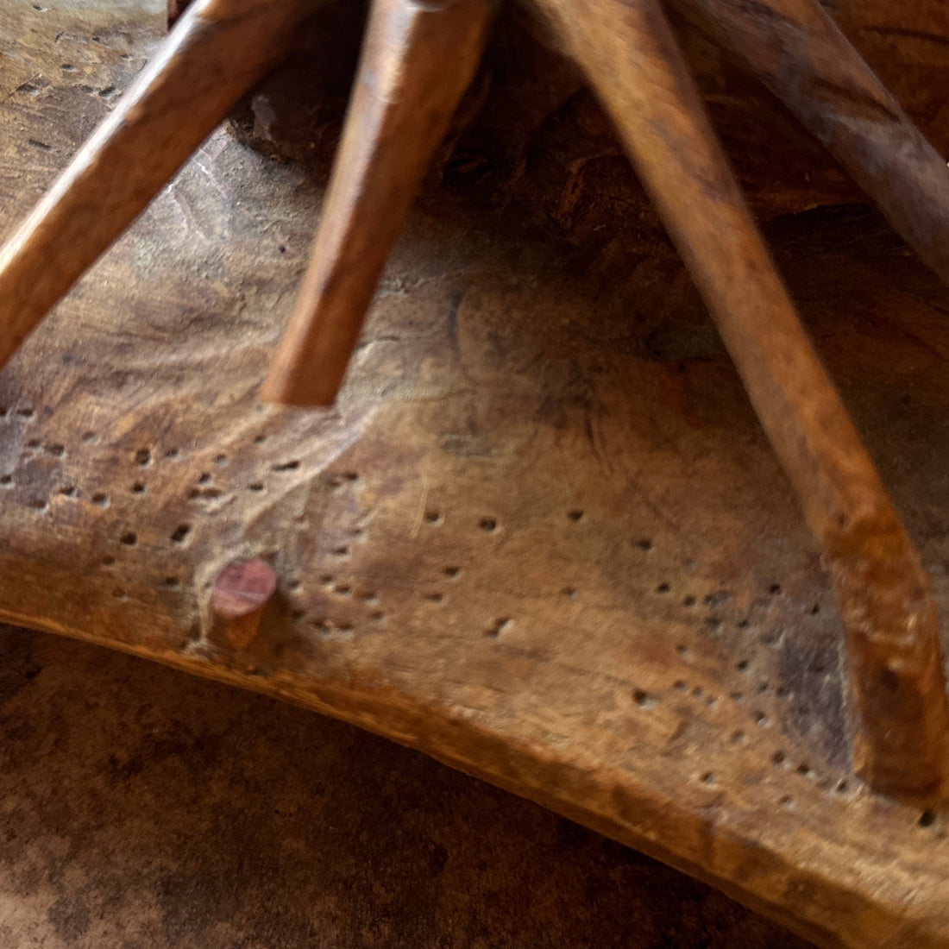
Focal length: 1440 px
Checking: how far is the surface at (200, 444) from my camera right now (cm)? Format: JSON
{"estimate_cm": 27.8}
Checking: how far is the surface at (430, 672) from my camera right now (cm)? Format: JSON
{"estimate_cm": 26.2}
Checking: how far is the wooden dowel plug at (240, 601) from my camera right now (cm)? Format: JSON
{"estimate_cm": 26.0}
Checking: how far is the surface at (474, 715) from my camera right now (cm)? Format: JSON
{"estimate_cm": 26.0}
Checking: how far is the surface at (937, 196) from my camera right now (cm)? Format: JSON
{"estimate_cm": 26.6}
